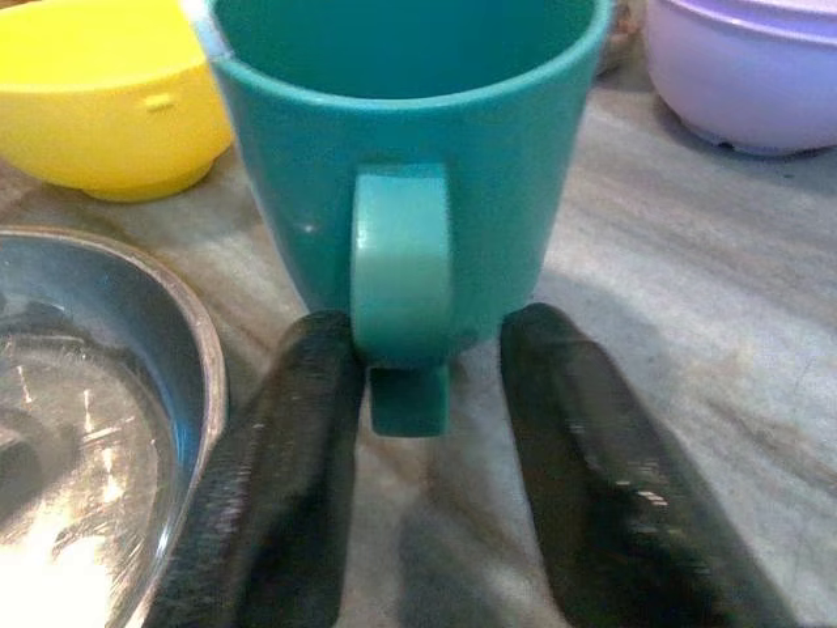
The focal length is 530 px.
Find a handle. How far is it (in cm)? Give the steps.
Position in the image: (402, 275)
Endpoints: (351, 300), (451, 300)
Apparent size = 451 - 351 = 100 px
Physical size ~ 1.6 cm
Depth = focal length * physical size / apparent size = 530 * 1.6 / 100 = 8.5 cm
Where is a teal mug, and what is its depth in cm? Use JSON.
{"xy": [406, 127], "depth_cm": 8.6}
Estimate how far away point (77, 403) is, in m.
0.144
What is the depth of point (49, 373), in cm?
15.2
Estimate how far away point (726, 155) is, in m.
0.258
